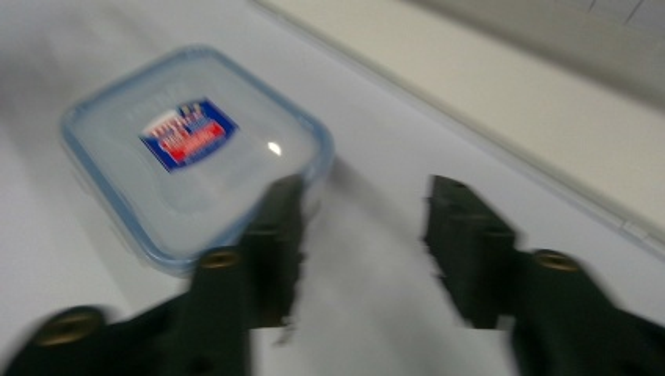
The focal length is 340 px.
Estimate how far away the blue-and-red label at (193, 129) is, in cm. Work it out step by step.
Actual size ~ 3.5 cm
Edge pixels: (155, 155), (220, 111)
Size in the image = sqrt((220 - 155)**2 + (155 - 111)**2) = 78 px
Distance from the camera = focal length * actual size / size in the image = 340 * 3.5 / 78 = 15.3 cm
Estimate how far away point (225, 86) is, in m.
0.174
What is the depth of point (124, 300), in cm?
16.6
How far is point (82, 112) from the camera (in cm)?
16.9
